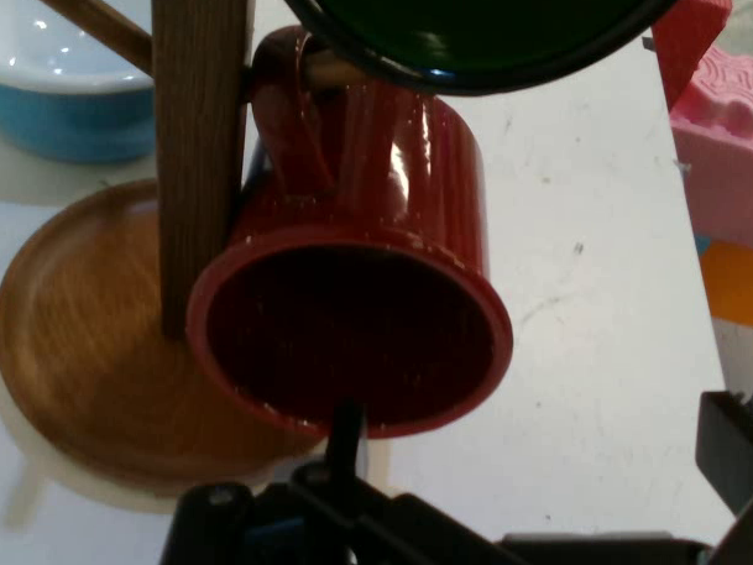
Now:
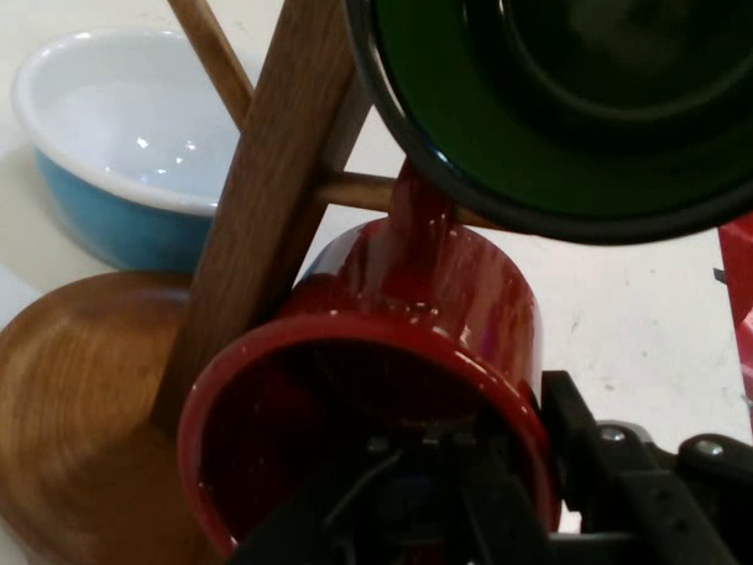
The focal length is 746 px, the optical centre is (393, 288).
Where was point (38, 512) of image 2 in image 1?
[40, 392]
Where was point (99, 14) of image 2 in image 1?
out of view
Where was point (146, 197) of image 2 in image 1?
[55, 85]
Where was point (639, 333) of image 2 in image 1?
[572, 120]
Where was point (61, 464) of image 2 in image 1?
[48, 348]
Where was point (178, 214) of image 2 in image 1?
[91, 96]
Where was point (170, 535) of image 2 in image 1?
[161, 389]
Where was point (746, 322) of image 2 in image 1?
[693, 81]
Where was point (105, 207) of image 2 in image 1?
[20, 102]
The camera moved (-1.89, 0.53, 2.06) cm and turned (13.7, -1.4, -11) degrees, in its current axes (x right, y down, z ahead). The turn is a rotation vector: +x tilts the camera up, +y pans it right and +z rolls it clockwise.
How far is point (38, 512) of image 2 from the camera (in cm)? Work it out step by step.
Same point in image 1: (40, 392)
Lens distortion: small
With the camera's turn undone = (40, 392) rotated by (-13.7, 1.4, 11) degrees = (13, 507)
Shift in x = 13 - 38 = -25 px
Pixels from centre = 13 - 393 = -380 px
Depth = (focal length × move right - pixels from centre × move ahead) / shift = (746 × (-1.89) - (-380) × 2.06) / (-25) = (-1409.94 - (-782.8)) / (-25) = -627.14 / (-25) = 25.1 cm
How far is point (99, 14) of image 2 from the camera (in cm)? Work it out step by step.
Same point in image 1: out of view, so can't triangulate
Depth by eye ≈ 51.5 cm
